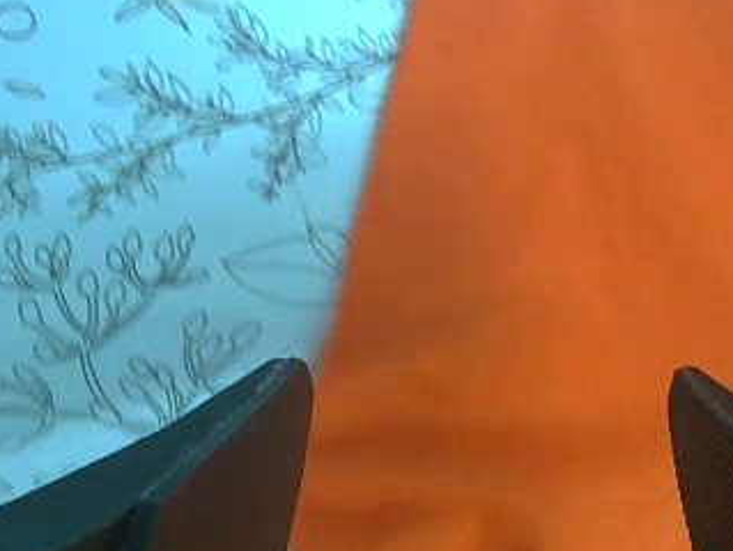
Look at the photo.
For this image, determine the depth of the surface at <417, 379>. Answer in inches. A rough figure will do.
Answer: Somewhere near 8 in.
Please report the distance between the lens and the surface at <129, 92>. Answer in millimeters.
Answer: Around 165 mm.
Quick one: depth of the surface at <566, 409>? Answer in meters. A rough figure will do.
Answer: Roughly 0.20 m from the viewpoint.
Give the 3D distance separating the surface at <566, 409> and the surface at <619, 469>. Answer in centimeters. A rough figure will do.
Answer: Best guess: 2 cm.
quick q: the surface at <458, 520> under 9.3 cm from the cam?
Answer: No.
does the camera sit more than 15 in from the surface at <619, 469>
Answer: No.
